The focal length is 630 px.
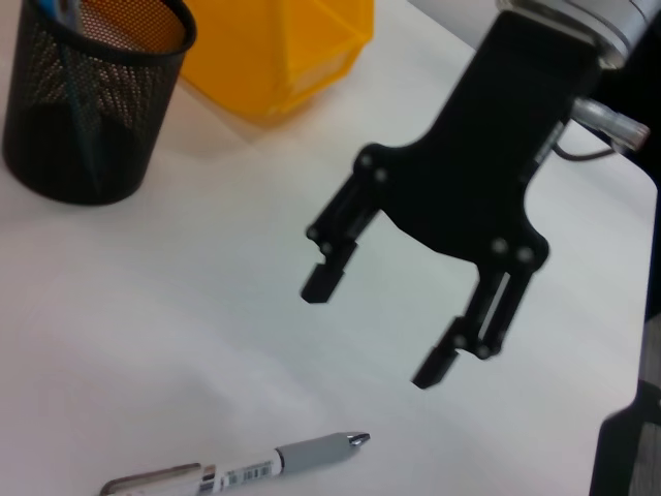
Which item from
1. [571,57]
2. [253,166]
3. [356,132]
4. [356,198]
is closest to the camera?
[571,57]

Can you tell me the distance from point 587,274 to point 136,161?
0.387 metres

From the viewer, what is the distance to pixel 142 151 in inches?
13.60

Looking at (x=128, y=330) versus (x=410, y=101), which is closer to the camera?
(x=128, y=330)

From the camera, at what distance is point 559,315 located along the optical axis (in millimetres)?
483

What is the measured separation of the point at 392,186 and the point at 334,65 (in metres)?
0.271

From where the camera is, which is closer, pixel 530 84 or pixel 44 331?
pixel 530 84

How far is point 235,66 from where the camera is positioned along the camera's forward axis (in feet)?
1.425

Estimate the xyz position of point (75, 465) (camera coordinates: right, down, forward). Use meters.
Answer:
(-0.102, 0.089, 0.262)

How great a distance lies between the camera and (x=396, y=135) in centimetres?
55.2

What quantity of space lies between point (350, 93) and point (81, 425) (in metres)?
0.387

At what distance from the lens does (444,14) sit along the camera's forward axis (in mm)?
795

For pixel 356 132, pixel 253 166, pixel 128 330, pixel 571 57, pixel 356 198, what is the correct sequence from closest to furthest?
pixel 571 57, pixel 356 198, pixel 128 330, pixel 253 166, pixel 356 132

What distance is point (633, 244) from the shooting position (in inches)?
24.25

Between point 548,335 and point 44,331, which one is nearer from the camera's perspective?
point 44,331

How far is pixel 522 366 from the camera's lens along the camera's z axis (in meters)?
0.426

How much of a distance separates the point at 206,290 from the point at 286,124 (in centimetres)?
18.9

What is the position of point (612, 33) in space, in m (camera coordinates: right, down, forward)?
(0.094, -0.070, 0.206)

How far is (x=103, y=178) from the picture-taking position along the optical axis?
1.126ft

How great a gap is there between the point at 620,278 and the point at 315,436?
36.5cm

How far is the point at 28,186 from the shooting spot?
1.124 feet

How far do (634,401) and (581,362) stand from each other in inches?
1.88

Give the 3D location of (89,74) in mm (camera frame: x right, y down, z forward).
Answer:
(-108, -81, 293)
